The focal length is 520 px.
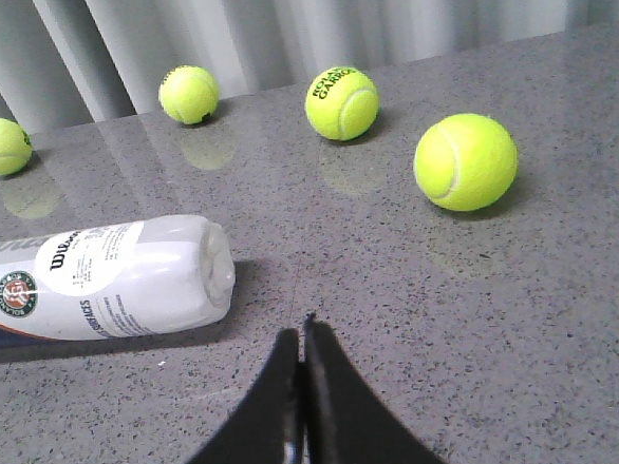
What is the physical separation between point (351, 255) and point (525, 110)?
222 mm

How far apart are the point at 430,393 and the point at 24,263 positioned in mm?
245

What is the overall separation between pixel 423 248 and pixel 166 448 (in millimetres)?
196

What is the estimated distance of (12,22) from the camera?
25.52 inches

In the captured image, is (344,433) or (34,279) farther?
(34,279)

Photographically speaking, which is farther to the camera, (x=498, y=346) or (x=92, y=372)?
(x=92, y=372)

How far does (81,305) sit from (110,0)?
0.460 metres

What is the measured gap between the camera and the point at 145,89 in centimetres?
68.2

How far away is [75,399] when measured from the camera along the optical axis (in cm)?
31.4

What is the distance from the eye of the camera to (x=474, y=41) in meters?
0.610

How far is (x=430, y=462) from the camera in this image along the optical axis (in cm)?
6.6

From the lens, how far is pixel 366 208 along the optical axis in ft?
1.303

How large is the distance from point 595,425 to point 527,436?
0.029 m

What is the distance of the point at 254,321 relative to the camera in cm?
33.0

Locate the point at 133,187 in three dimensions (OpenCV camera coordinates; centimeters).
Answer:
(-17.6, -4.5, 51.7)

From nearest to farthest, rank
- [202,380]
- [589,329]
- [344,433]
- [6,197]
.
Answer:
[344,433], [589,329], [202,380], [6,197]

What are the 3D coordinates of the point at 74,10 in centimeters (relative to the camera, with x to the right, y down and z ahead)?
(-29.0, -27.4, 63.5)

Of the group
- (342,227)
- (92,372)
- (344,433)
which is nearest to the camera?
(344,433)

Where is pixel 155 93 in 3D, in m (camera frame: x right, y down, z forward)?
(-0.205, -0.185, 0.687)

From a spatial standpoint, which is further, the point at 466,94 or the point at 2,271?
the point at 466,94

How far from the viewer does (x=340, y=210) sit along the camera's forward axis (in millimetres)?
402

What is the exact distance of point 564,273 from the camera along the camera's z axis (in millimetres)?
304

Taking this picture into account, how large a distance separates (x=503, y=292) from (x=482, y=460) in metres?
0.102
